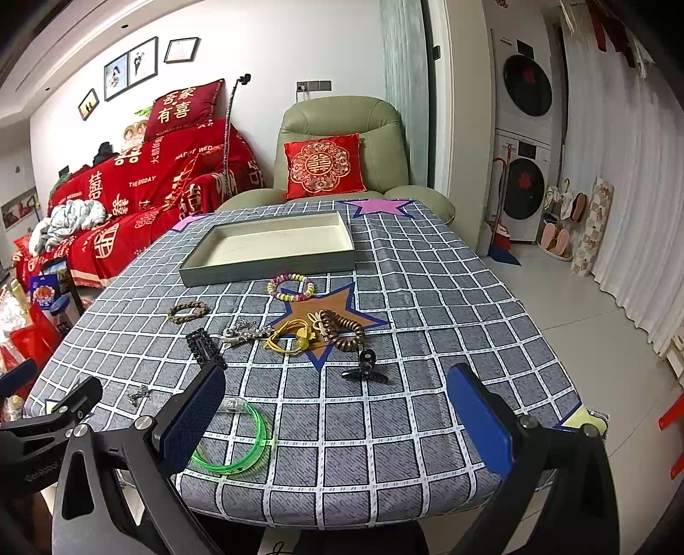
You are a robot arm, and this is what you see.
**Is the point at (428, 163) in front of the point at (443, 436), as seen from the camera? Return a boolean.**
False

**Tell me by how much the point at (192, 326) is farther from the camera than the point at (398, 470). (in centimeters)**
About 15.0 cm

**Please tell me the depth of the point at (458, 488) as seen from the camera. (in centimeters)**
About 14.3 cm

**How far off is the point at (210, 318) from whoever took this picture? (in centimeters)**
About 33.2 cm

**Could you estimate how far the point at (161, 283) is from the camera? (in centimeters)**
About 41.7 cm

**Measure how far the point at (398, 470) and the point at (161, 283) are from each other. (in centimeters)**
About 47.7 cm

